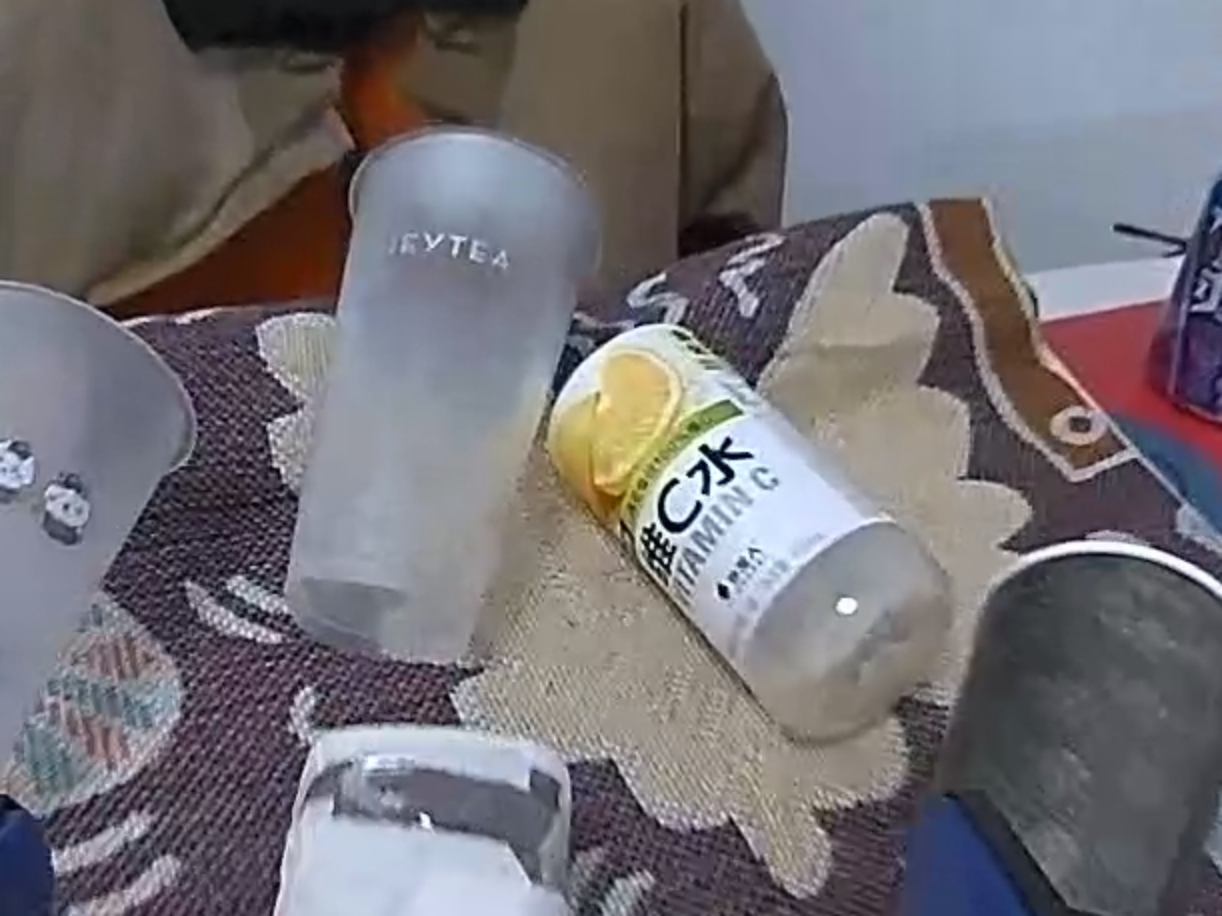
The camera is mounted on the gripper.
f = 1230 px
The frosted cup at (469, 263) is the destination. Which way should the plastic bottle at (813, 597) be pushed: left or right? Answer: left
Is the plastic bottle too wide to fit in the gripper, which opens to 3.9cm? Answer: yes
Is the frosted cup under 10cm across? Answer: yes
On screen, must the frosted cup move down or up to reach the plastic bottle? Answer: down
